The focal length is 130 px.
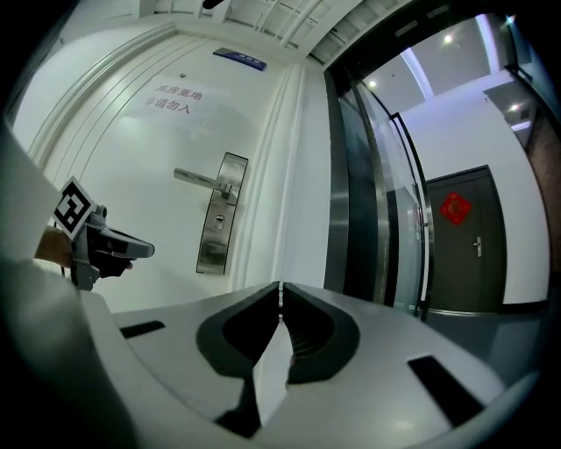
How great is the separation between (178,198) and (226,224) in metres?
0.14

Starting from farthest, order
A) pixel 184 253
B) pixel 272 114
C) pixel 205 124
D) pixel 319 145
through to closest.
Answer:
1. pixel 319 145
2. pixel 272 114
3. pixel 205 124
4. pixel 184 253

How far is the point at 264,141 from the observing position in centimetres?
37.7

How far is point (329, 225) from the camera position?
1.504ft

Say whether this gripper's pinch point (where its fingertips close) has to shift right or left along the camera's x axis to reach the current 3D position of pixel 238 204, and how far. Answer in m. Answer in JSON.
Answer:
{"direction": "left", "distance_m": 0.108}

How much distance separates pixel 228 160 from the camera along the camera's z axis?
1.138 ft

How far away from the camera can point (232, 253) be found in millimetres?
322

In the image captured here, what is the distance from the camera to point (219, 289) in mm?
296

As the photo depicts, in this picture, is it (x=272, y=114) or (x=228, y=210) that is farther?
(x=272, y=114)

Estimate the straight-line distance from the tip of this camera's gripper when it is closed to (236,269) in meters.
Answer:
0.23

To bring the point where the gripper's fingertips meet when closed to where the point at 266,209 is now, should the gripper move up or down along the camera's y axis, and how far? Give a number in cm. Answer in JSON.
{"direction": "up", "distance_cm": 8.6}

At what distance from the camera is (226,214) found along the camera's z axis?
324 mm

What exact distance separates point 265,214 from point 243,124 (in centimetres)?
32.5

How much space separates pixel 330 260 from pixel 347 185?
27.3 cm

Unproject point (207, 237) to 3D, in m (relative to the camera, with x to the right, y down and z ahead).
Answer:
(-0.182, 0.038, 0.298)

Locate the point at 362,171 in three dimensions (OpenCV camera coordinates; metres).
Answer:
(0.299, -0.187, 0.432)

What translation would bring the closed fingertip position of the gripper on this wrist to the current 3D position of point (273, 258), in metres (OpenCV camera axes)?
(-0.013, 0.039, 0.219)

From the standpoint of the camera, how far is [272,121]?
1.313 ft

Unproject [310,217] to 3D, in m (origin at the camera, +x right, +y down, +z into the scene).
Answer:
(0.093, -0.012, 0.422)

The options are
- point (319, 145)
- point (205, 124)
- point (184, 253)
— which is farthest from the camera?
point (319, 145)

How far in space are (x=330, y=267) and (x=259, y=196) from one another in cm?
32.1

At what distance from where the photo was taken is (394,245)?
0.33 metres

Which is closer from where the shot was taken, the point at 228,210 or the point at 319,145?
the point at 228,210

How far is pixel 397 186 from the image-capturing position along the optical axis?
43.9cm

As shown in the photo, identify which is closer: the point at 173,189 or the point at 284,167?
the point at 173,189

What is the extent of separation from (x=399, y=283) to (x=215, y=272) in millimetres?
586

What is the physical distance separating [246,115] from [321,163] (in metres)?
0.33
